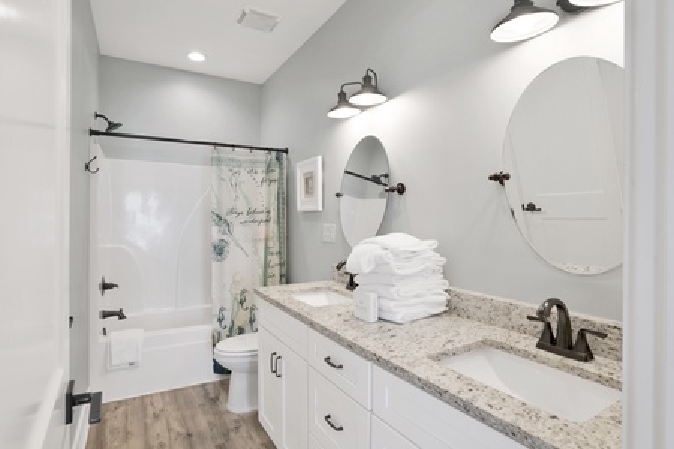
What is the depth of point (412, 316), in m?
1.475
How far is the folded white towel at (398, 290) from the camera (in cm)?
151.9
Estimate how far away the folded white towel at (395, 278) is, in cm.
153.5
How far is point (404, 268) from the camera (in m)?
1.511
